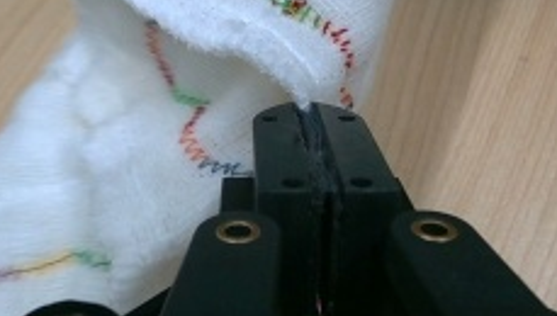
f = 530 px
Which of pixel (62, 244) and pixel (490, 258) is at the front, depth-wise?
pixel (490, 258)
Compute the depth difference, pixel (25, 40) minus pixel (83, 159). In centimetres, please. Number only.
3.6
am i right that the white cloth near (152, 115) is further from camera than pixel (395, 181)
Yep
Pixel (44, 100) vs pixel (351, 137): is the first one nearer the camera?
Nope
